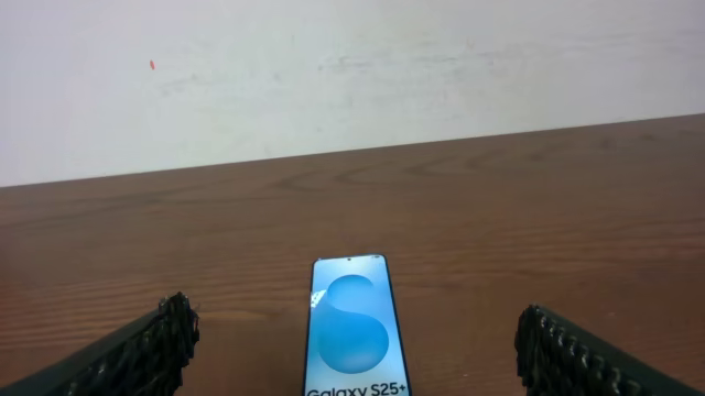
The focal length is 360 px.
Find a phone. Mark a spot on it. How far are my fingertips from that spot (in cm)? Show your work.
Where the fingertips would meet: pixel (351, 324), depth ≈ 9.5 cm
Phone: pixel (356, 363), depth ≈ 26.1 cm
Forward = object depth - fingertip depth = 26.1 - 9.5 = 16.6 cm
Right of the fingertips ≈ 0.2 cm
Down from the fingertips ≈ 8.7 cm
Distance = √(forward² + right² + down²) = √(16.6² + 0.2² + 8.7²) = 18.7 cm
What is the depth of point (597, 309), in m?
0.300
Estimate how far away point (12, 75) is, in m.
0.497
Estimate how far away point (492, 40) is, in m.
0.572
